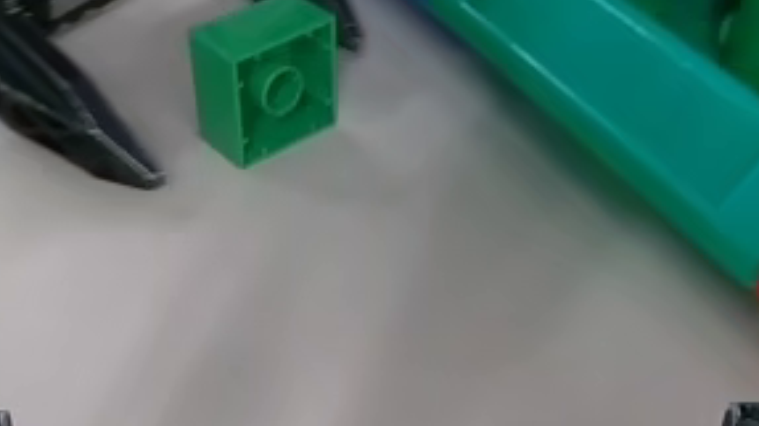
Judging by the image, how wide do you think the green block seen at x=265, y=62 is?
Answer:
3.7 cm
